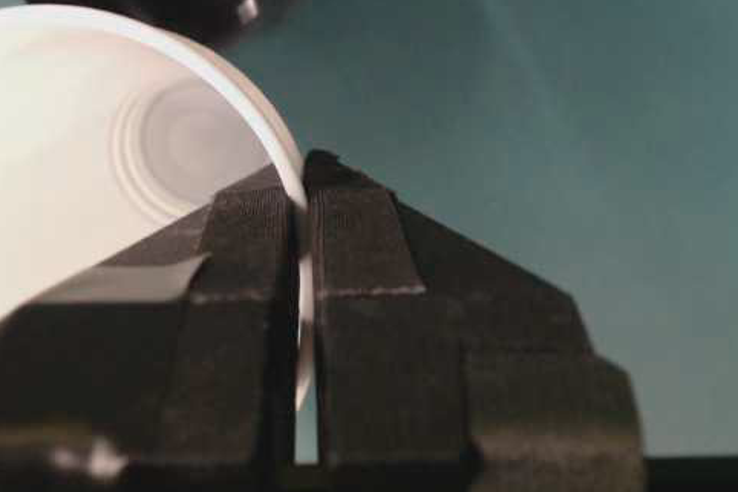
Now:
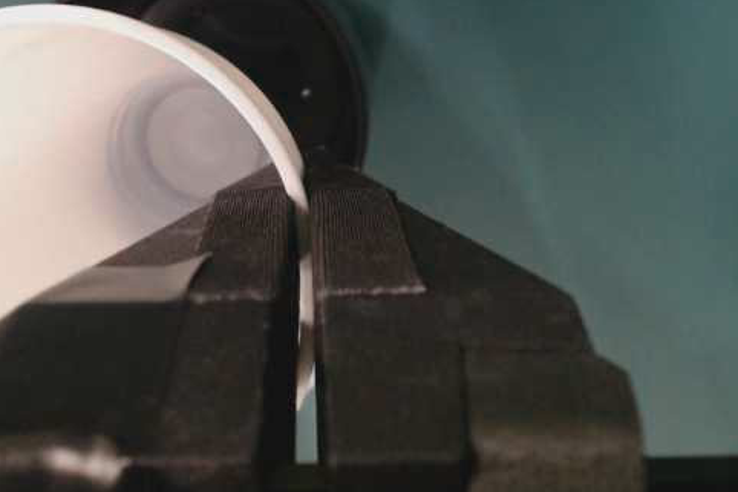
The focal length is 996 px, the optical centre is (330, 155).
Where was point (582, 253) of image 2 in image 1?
[542, 57]
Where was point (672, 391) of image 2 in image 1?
[650, 184]
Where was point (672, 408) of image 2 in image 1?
[653, 201]
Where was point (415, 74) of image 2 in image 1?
out of view
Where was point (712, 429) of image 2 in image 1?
[696, 219]
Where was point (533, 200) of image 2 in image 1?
[489, 11]
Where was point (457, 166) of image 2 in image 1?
out of view
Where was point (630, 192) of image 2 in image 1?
out of view
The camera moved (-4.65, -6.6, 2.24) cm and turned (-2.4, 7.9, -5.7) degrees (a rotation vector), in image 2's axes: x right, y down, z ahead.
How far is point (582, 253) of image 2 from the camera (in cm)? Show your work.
Same point in image 1: (542, 57)
Lens distortion: small
Without the rotation = (542, 57) rotated by (2.4, -7.9, 5.7) degrees = (413, 32)
Shift in y = 32 − 253 = -221 px
Pixels from centre = 32 − 155 = -123 px
Depth = (focal length × move down − pixels from centre × move ahead) / shift = (996 × (-6.6) − (-123) × 2.24) / (-221) = (-6573.6 − (-275.52)) / (-221) = -6298.08 / (-221) = 28.5 cm
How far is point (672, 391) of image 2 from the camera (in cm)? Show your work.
Same point in image 1: (650, 184)
Lens distortion: small
Without the rotation = (650, 184) rotated by (2.4, -7.9, 5.7) degrees = (502, 166)
Shift in y = 166 − 391 = -225 px
Pixels from centre = 166 − 155 = 11 px
Depth = (focal length × move down − pixels from centre × move ahead) / shift = (996 × (-6.6) − 11 × 2.24) / (-225) = (-6573.6 − 24.64) / (-225) = -6598.24 / (-225) = 29.3 cm
